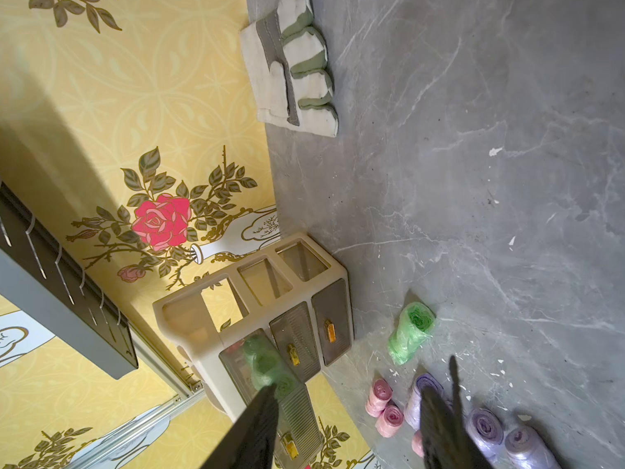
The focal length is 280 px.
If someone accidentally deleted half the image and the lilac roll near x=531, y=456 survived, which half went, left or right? left
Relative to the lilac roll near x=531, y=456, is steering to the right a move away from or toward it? toward
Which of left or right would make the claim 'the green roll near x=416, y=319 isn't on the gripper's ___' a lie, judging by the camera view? right
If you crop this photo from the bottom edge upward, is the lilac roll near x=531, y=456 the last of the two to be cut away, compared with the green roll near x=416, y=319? no
